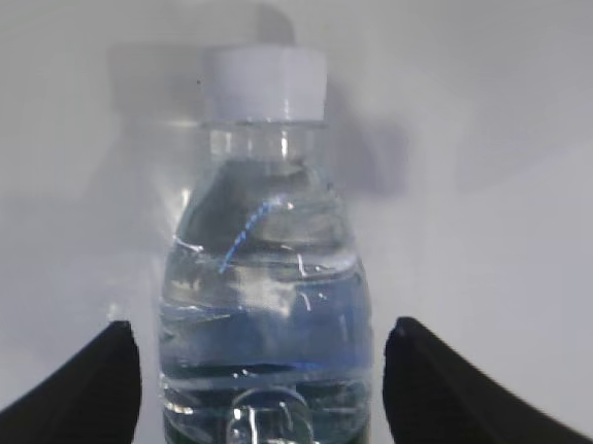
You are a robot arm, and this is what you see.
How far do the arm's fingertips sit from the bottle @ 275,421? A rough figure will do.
1 inch
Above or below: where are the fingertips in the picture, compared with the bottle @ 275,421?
above
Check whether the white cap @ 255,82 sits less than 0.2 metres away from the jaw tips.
yes
